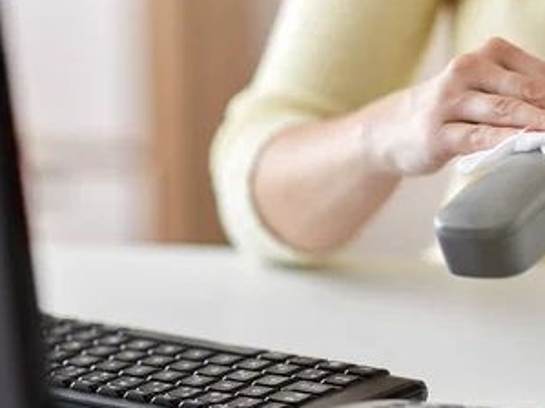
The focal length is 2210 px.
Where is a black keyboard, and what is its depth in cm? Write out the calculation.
Pixel: (197, 385)
Endpoints: (48, 374), (423, 399)
Span in pixels = sqrt((423 - 48)^2 + (399 - 374)^2) = 376 px
Actual span: about 23.8 cm
Depth = focal length * actual span / span in pixels = 2210 * 23.8 / 376 = 139.9 cm
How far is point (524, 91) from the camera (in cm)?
161.8
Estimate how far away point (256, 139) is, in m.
2.06
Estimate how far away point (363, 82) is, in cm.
213.7
